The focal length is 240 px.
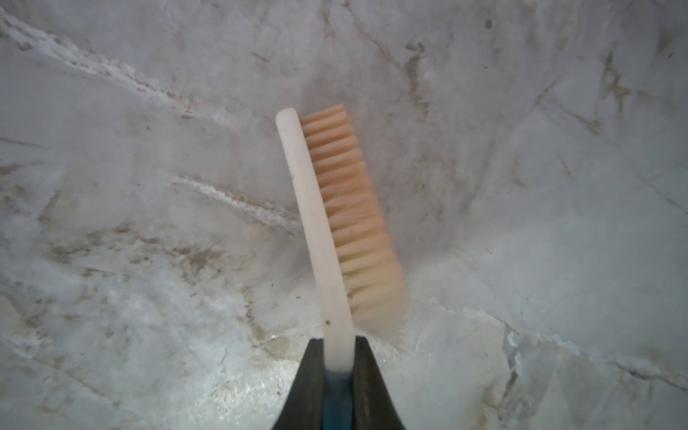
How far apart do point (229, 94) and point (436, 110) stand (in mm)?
105

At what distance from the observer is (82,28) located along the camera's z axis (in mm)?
115

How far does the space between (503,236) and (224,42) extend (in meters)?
0.171

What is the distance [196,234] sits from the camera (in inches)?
4.88

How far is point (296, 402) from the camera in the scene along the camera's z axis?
6.4cm

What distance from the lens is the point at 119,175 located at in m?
0.120

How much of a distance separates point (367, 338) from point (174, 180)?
127mm

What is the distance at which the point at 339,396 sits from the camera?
0.069 meters

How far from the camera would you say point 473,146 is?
126mm

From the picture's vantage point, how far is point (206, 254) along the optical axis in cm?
12.5

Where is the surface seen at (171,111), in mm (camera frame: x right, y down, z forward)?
(-83, -47, 119)

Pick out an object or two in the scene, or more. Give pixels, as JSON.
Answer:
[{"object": "scrub brush", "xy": [334, 223]}]

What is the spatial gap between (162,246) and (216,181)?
0.042 metres

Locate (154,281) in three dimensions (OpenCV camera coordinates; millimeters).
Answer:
(-96, 33, 125)

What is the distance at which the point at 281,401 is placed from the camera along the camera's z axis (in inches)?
5.22
